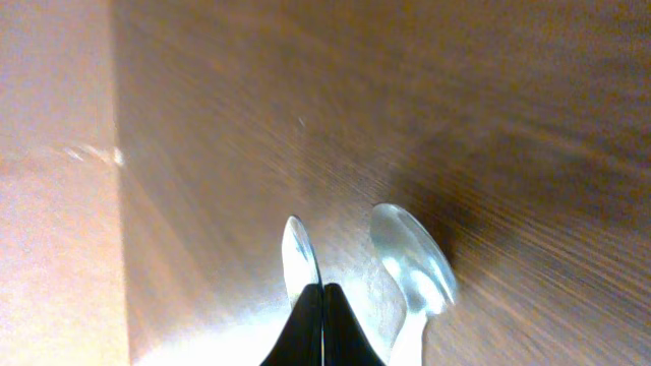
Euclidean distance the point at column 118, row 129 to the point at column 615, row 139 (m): 0.395
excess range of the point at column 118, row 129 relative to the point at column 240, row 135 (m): 0.173
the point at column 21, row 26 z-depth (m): 0.268
